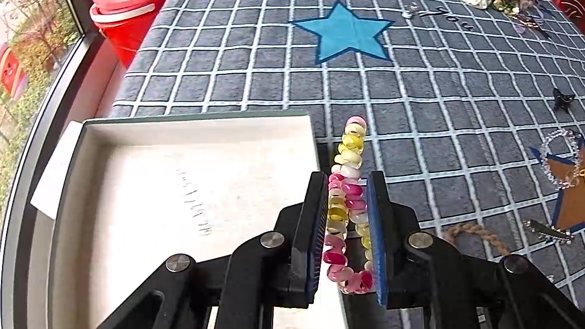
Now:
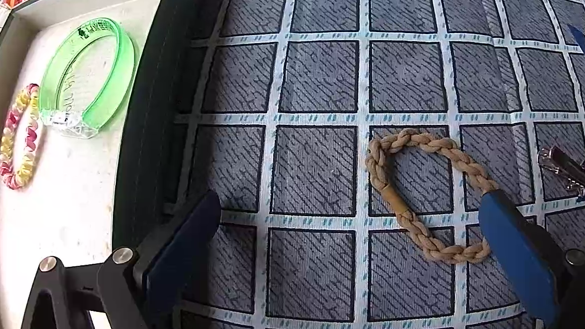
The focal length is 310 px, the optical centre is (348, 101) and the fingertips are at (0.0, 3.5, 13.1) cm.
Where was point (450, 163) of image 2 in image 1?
[481, 237]
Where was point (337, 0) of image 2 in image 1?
[405, 154]
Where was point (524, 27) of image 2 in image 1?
[505, 155]
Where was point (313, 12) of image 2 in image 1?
[393, 162]
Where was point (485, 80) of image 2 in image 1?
[490, 192]
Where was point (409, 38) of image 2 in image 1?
[449, 174]
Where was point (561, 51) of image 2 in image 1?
[526, 165]
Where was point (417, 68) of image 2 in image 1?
[456, 191]
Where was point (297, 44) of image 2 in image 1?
[391, 185]
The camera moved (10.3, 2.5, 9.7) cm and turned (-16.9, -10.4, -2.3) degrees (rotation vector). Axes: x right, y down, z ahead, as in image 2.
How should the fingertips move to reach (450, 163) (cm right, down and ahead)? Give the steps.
In image 1: (481, 237)
Lens distortion: too large to triangulate
Depth ≈ 12.2 cm
Right of the camera ≈ 4.2 cm
Down from the camera ≈ 2.6 cm
Offset = (right, down, depth) - fingertips = (4.2, 2.6, 12.2) - (0.0, 3.5, 13.1) = (4.2, -0.9, -0.9) cm
Would the fingertips close on that exact spot? maybe
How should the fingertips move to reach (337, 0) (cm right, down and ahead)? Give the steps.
In image 1: (405, 154)
Lens distortion: small
Without the rotation = (405, 154) rotated by (16.9, 10.4, 2.3) degrees = (465, 65)
Parallax in x = 465 - 337 = 128 px
Pixels from centre = 465 - 348 = 117 px
Depth = (focal length × move right - pixels from centre × move ahead) / parallax = (310 × 10.3 - 117 × 9.7) / 128 = (3193 - 1134.9) / 128 = 2058.1 / 128 = 16.1 cm
Right of the camera ≈ -0.6 cm
Down from the camera ≈ -5.4 cm
Offset = (right, down, depth) - fingertips = (-0.6, -5.4, 16.1) - (0.0, 3.5, 13.1) = (-0.6, -8.9, 3.0) cm
Would the fingertips close on that exact spot? no
